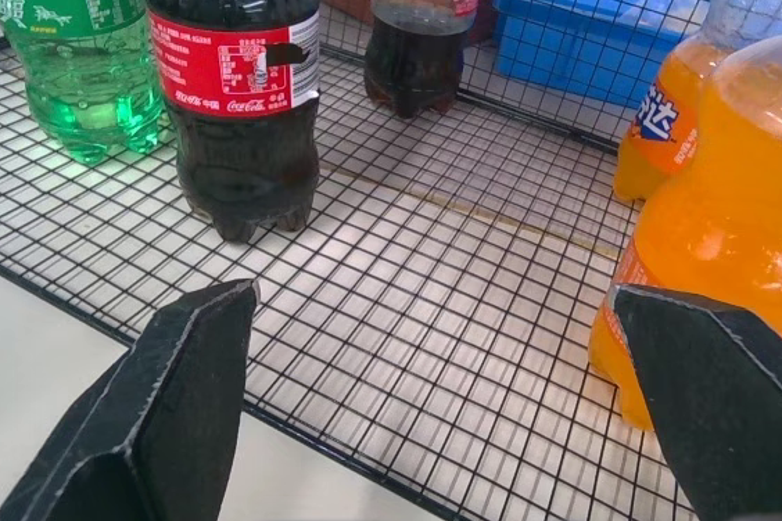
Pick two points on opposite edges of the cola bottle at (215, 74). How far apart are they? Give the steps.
Actual span ≈ 6.1 cm
Endpoints: (160, 74), (316, 74)
Span in pixels = 316 - 160 = 156 px
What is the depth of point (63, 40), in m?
0.238
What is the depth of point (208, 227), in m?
0.263
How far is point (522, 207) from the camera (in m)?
0.306
